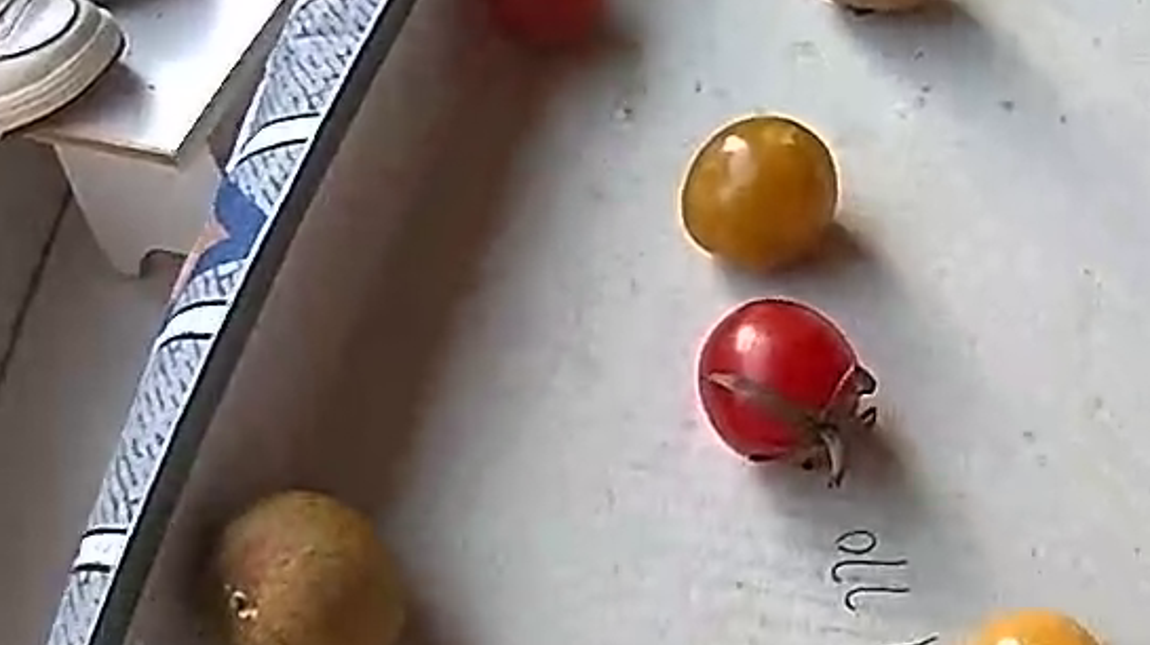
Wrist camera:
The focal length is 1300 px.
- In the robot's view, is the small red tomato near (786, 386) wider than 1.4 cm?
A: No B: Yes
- B: Yes
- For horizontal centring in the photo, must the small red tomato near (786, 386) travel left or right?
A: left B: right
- A: left
